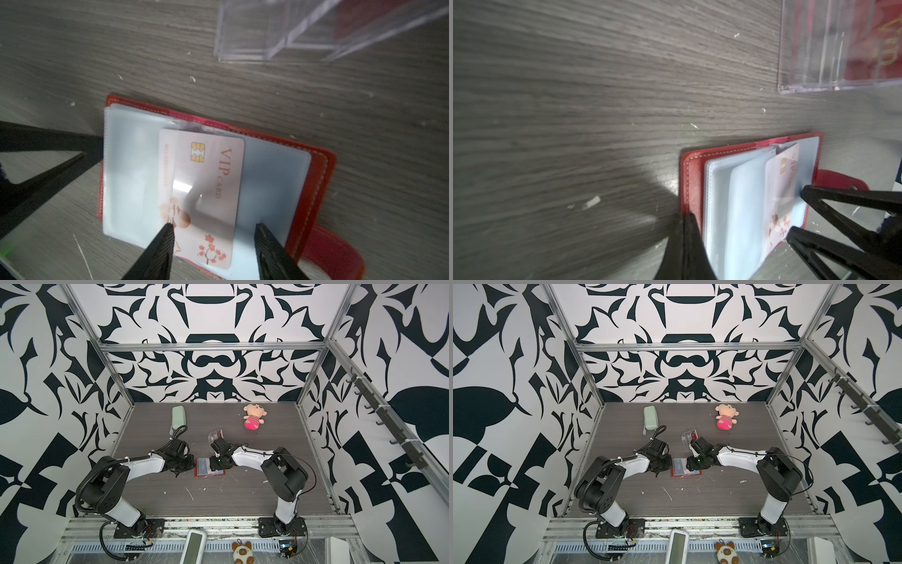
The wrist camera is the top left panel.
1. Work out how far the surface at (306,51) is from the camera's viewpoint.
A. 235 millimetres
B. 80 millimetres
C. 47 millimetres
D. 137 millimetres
B.
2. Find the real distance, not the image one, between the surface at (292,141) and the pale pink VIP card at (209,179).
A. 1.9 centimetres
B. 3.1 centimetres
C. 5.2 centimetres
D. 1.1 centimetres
C.
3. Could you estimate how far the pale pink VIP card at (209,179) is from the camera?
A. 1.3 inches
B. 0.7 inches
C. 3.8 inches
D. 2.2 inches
C.
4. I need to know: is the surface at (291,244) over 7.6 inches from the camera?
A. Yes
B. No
B.
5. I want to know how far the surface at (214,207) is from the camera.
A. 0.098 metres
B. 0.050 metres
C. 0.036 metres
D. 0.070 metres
A.
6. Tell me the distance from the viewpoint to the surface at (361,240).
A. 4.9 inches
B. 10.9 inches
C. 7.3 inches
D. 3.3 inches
D.
